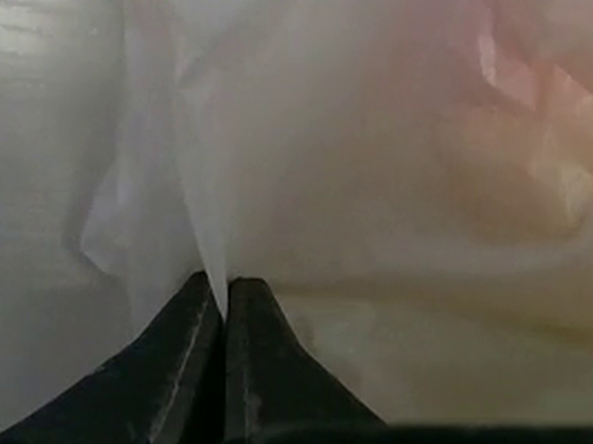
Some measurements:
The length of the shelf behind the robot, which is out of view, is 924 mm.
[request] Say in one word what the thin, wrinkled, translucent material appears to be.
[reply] Plastic
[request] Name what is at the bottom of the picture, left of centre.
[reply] Dark gripper fingers
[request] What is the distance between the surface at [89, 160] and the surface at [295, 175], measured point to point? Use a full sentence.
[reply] A straight line from the surface at [89, 160] to the surface at [295, 175] would be 39 millimeters long.
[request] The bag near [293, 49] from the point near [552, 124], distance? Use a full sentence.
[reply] The distance from the bag near [293, 49] to the point near [552, 124] is 57 millimeters.
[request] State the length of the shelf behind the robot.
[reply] The shelf behind the robot is 924 mm long.
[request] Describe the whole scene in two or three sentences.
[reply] Two dark gripper fingers reach in from the bottom of the view and pinch a fold of thin, whitish, translucent material that looks like a plastic bag. Blurry pinkish and orange-tan tones show on the right side of the material. A plain grey surface is visible on the left.
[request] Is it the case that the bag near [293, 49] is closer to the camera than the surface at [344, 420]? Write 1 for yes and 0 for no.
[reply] 0
